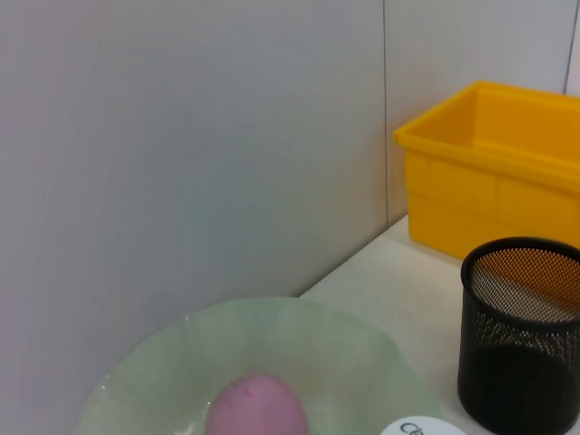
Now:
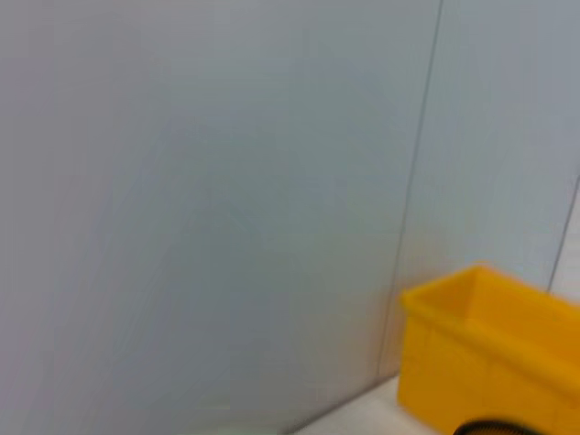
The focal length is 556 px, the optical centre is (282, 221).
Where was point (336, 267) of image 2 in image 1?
[318, 117]
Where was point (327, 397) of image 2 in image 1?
[337, 251]
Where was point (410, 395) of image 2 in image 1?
[422, 231]
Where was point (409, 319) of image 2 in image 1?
[407, 155]
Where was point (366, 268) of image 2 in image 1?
[353, 111]
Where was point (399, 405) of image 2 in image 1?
[412, 243]
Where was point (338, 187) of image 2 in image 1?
[299, 24]
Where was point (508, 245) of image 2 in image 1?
[511, 52]
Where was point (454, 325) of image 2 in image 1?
[454, 151]
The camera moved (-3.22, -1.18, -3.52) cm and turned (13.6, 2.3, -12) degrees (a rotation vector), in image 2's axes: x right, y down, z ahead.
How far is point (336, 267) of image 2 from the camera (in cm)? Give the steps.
In image 1: (318, 117)
Lens distortion: small
Corrected for the turn = (318, 117) rotated by (-13.6, -2.3, 12) degrees = (302, 257)
Shift in x = 302 - 336 = -34 px
Pixels from centre = 302 - 282 = 20 px
Depth = (focal length · move right - pixels from centre · move ahead) / shift = (556 · (-3.22) - 20 · (-3.52)) / (-34) = (-1790.32 - (-70.4)) / (-34) = -1719.92 / (-34) = 50.6 cm
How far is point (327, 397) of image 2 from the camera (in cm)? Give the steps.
In image 1: (337, 251)
Lens distortion: small
Corrected for the turn = (337, 251) rotated by (-13.6, -2.3, 12) degrees = (295, 396)
Shift in x = 295 - 327 = -32 px
Pixels from centre = 295 - 282 = 13 px
Depth = (focal length · move right - pixels from centre · move ahead) / shift = (556 · (-3.22) - 13 · (-3.52)) / (-32) = (-1790.32 - (-45.76)) / (-32) = -1744.56 / (-32) = 54.5 cm
